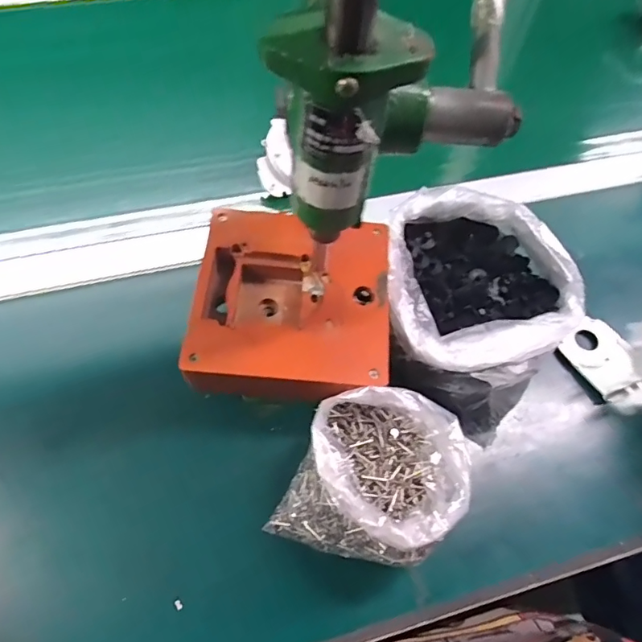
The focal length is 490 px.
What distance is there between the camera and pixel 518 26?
0.965 meters

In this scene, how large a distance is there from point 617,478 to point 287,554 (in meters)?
0.278

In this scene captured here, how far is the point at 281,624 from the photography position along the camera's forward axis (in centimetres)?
33.8

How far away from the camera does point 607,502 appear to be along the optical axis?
388 mm

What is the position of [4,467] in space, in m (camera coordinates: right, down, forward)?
(-0.270, 0.125, 0.411)

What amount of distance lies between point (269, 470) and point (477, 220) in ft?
0.968

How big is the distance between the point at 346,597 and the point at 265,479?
0.353 feet

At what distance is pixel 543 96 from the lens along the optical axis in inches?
37.53

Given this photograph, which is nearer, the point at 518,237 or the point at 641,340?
the point at 641,340

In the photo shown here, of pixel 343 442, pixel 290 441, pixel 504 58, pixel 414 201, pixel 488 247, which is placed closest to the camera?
pixel 343 442

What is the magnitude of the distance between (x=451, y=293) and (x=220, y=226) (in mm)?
215

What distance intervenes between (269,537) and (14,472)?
0.227 metres

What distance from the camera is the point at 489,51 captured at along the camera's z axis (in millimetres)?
268

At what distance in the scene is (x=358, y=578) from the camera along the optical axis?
356 mm

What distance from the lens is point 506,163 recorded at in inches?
42.06

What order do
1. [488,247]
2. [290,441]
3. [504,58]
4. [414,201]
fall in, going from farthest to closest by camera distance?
[504,58]
[488,247]
[414,201]
[290,441]

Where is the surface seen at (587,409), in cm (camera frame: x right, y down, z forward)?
(23.6, 7.9, 42.8)

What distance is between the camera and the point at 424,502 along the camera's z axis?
324 mm

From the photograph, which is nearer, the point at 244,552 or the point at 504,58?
the point at 244,552

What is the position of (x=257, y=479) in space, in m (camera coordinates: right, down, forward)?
(-0.052, 0.130, 0.391)

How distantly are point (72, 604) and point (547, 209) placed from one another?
0.721 metres

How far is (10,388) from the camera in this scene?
18.06 inches

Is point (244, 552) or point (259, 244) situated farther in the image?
point (259, 244)
